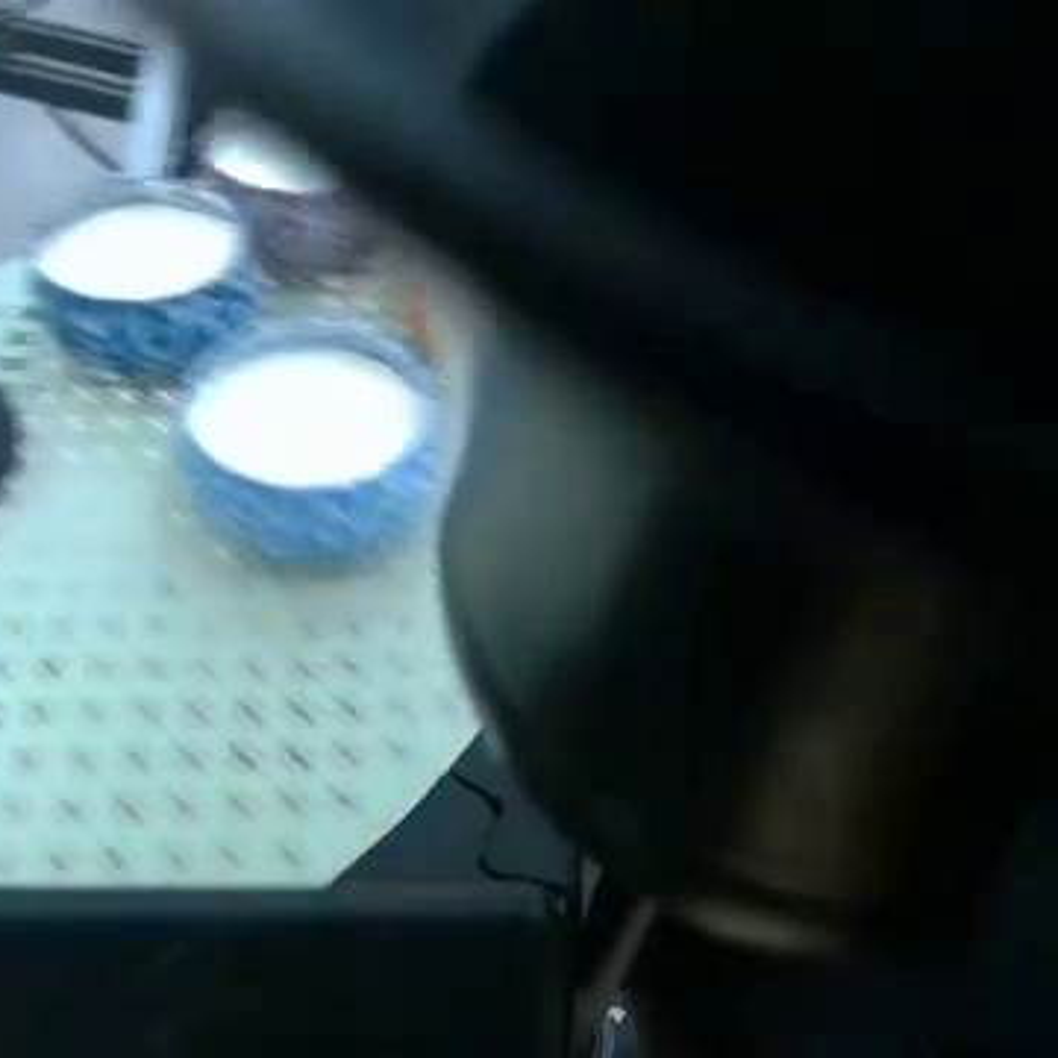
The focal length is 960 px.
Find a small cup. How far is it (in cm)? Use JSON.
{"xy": [148, 295], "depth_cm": 25.2}
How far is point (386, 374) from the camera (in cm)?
24.0
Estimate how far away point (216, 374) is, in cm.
23.5
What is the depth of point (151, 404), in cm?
27.0
